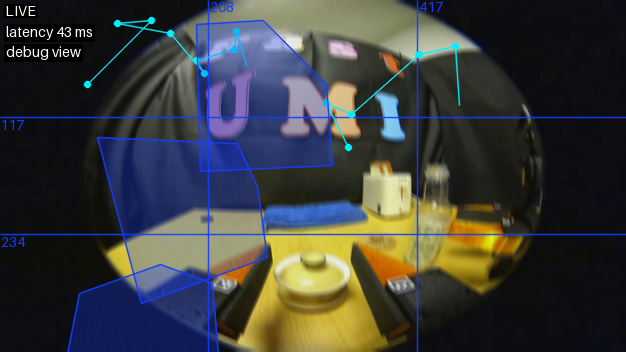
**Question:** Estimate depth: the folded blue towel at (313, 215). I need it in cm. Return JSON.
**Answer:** {"answer_cm": 51.8}

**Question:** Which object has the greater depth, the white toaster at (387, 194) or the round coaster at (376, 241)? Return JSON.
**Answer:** {"answer": "white toaster"}

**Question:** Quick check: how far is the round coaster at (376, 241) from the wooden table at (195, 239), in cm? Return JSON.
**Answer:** {"answer_cm": 45.3}

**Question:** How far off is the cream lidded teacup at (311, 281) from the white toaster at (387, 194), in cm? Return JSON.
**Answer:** {"answer_cm": 44.3}

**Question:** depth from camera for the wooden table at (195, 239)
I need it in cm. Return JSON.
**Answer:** {"answer_cm": 29.7}

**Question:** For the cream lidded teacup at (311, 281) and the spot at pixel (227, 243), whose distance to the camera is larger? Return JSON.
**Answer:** {"answer": "spot at pixel (227, 243)"}

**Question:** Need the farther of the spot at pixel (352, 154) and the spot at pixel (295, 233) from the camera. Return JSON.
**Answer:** {"answer": "spot at pixel (352, 154)"}

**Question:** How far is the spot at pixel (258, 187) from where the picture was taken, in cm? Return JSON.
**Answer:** {"answer_cm": 63.0}

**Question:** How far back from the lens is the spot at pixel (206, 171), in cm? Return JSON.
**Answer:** {"answer_cm": 57.7}

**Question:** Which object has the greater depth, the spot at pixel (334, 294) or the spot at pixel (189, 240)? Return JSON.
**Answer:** {"answer": "spot at pixel (189, 240)"}

